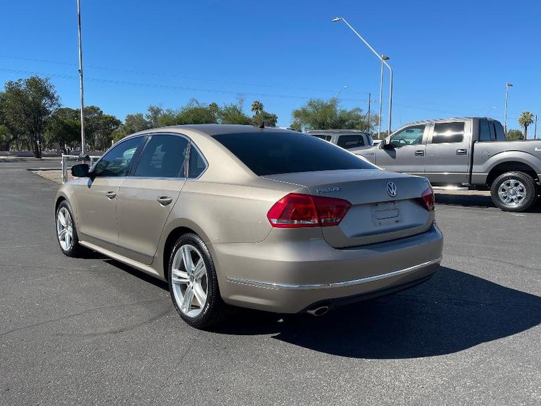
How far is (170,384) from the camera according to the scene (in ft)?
9.64

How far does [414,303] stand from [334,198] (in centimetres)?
173

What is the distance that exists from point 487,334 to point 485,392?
921 mm

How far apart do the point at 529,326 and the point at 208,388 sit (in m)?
2.60

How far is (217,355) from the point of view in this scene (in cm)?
334

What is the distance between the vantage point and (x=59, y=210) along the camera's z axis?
20.9ft

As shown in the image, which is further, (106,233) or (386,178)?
(106,233)

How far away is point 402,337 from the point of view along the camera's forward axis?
11.8ft

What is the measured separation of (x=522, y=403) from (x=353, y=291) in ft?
3.72

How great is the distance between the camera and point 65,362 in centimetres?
323

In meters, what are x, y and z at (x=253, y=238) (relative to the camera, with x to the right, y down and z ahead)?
(-0.12, 0.24, 3.23)

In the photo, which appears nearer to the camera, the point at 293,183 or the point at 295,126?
the point at 293,183

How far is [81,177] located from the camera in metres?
5.64

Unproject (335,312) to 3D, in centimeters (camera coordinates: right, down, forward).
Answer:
(56, 95, 417)

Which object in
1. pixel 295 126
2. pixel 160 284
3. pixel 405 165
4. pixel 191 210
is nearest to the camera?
pixel 191 210

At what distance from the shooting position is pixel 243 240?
3280mm

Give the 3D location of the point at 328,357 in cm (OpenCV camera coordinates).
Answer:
(40, 106, 330)

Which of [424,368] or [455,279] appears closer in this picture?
[424,368]

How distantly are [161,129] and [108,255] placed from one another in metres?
1.46

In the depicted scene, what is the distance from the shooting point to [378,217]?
11.2 ft

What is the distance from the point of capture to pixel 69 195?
5.93 meters

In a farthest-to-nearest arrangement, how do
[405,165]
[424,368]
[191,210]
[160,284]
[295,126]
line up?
1. [295,126]
2. [405,165]
3. [160,284]
4. [191,210]
5. [424,368]

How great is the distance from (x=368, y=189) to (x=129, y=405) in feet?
6.71
